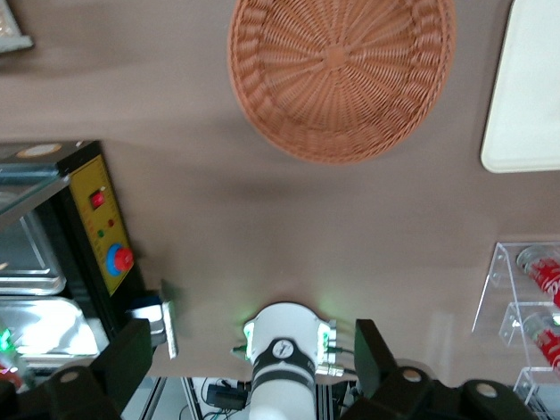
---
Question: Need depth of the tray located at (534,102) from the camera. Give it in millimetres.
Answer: The camera is 512 millimeters from the tray located at (534,102).

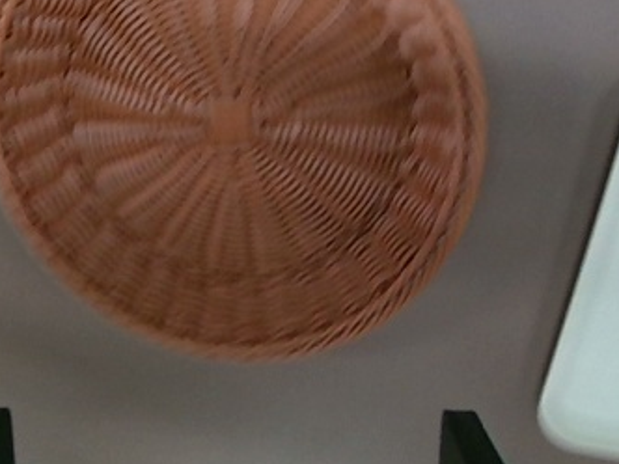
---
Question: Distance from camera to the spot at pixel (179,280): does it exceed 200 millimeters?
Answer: yep

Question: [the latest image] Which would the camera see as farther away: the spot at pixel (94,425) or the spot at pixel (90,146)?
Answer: It's the spot at pixel (94,425).

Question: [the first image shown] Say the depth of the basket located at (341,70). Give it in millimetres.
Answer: 501 millimeters from the camera.

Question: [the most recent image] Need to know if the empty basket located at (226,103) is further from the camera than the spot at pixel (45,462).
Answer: nope

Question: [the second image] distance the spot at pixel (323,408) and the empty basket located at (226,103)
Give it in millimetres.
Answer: Around 238 millimeters, point to point.

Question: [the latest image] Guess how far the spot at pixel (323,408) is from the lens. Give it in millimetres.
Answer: About 538 millimeters from the camera.

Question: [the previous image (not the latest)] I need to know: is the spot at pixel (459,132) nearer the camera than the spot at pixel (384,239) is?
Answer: yep

